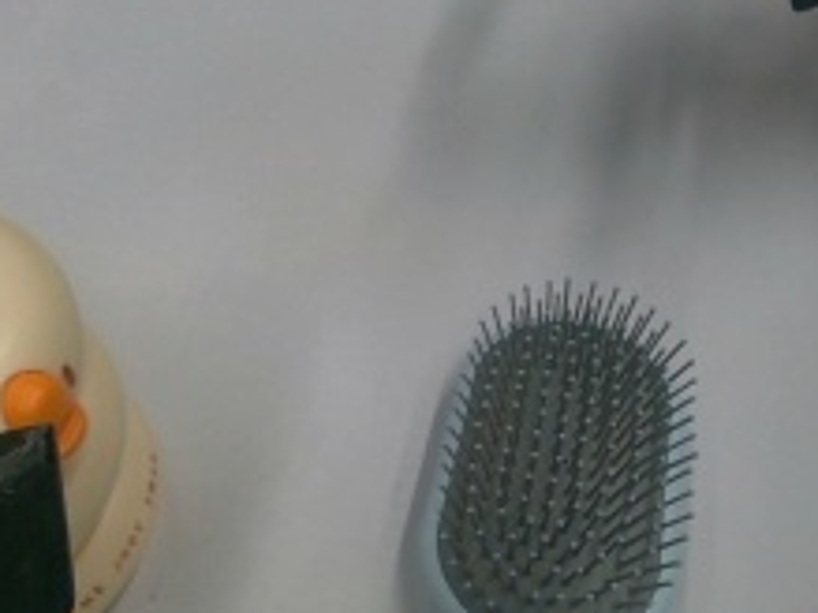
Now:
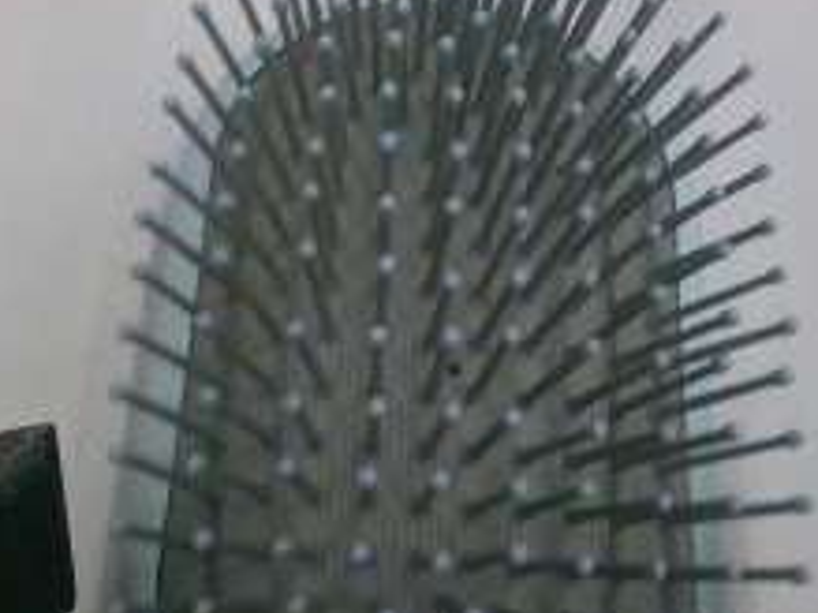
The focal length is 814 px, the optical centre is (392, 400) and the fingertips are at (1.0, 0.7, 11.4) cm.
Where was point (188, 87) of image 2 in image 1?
[473, 355]
